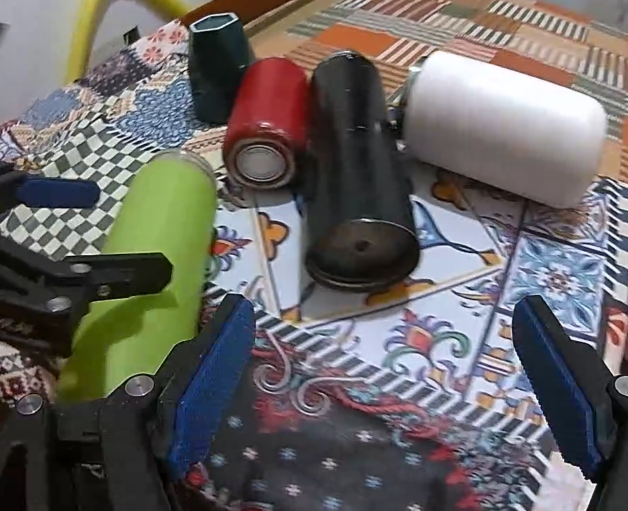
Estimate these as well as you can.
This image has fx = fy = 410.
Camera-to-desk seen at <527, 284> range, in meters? 0.232 m
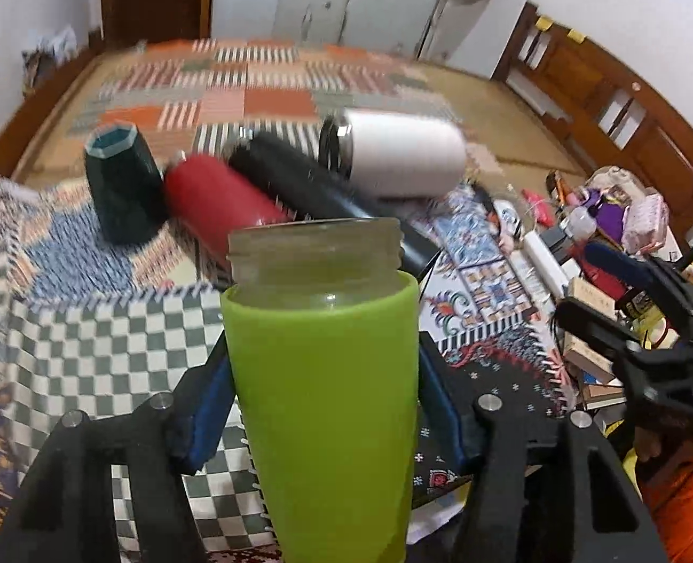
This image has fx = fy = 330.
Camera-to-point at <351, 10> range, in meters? 1.542 m
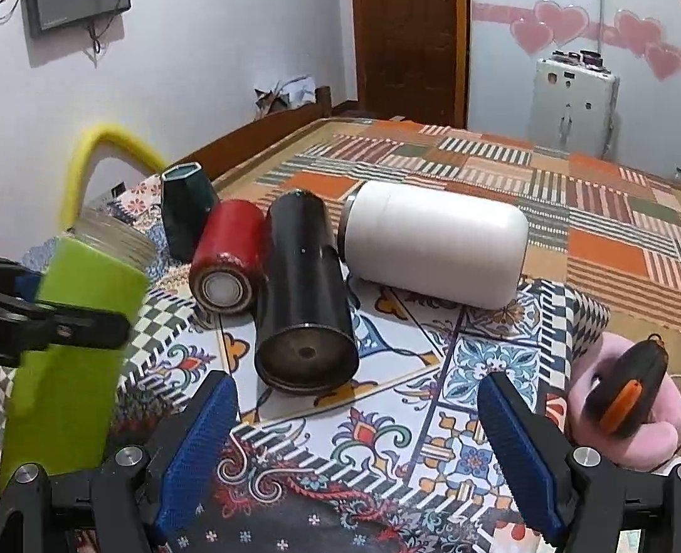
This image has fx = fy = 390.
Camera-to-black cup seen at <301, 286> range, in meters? 0.240 m
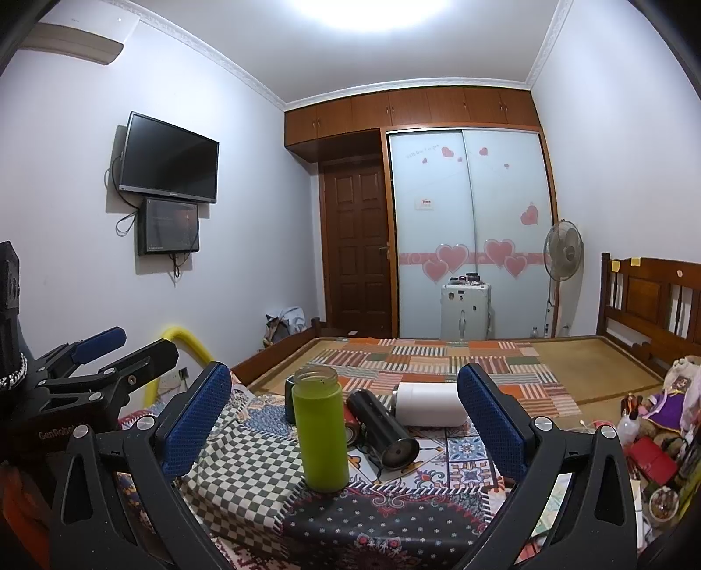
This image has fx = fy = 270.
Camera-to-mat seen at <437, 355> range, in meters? 1.268 m
